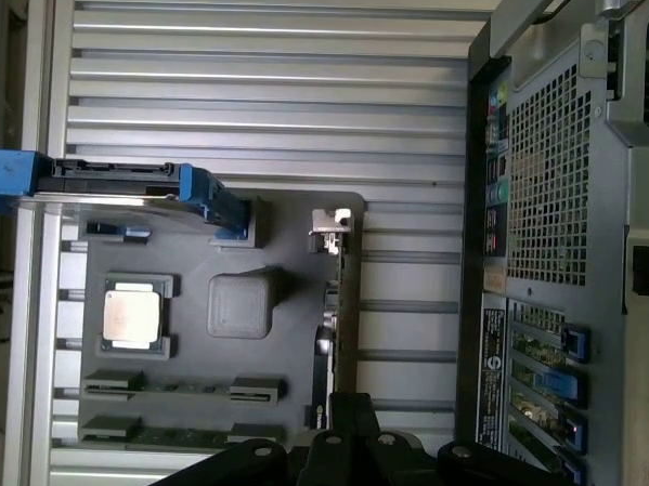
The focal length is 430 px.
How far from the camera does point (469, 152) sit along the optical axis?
12.90 inches

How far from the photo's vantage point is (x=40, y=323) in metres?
0.340

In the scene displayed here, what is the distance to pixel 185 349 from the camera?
33.3 centimetres

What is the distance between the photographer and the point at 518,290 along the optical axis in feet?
0.871

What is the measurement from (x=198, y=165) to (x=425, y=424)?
0.278 meters

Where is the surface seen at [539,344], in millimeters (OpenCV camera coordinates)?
(149, 71, 298)

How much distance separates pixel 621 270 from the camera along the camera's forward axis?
175mm

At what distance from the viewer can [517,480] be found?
0.090 metres

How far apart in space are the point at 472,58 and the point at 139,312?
31.9 centimetres

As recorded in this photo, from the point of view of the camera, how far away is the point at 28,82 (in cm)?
34.4

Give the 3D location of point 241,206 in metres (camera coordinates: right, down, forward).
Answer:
(-0.055, -0.024, 0.283)

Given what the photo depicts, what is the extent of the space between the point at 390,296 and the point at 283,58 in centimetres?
21.3

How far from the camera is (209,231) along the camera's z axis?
309 mm

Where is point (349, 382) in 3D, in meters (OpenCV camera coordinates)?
(0.019, 0.109, 0.333)

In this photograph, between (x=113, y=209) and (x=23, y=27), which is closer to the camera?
(x=113, y=209)

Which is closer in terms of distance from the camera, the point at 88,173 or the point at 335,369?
the point at 88,173

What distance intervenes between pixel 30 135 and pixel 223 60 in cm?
17.1

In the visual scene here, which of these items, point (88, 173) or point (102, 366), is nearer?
point (88, 173)

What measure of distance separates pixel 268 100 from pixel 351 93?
69 mm

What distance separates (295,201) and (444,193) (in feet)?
0.397

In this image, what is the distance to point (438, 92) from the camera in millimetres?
349

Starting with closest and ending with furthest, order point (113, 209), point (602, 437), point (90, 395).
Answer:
point (602, 437) < point (113, 209) < point (90, 395)

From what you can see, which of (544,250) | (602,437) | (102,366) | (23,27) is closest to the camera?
(602,437)
